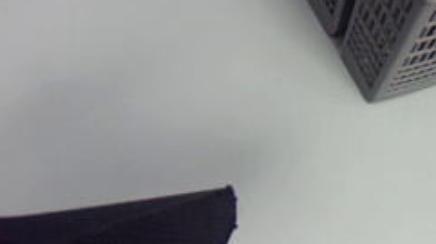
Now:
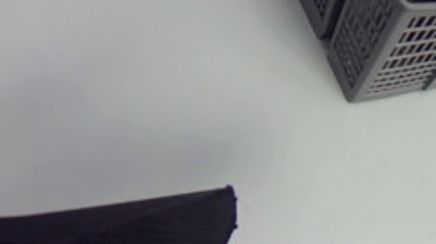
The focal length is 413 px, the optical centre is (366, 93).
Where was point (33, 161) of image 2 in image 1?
[39, 172]
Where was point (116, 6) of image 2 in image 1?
[117, 11]
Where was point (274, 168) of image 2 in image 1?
[279, 171]
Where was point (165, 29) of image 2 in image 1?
[166, 32]
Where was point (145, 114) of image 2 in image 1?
[148, 120]
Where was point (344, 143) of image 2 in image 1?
[352, 142]
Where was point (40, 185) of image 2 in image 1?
[47, 195]
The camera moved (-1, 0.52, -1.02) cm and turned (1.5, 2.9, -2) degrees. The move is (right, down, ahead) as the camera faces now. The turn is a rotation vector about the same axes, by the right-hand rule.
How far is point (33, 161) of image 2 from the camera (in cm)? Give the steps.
In image 1: (39, 172)
Lens distortion: too large to triangulate
Estimated depth ~ 21.4 cm
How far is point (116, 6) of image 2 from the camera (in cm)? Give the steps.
In image 1: (117, 11)
Lens distortion: too large to triangulate
Estimated depth ~ 29.3 cm
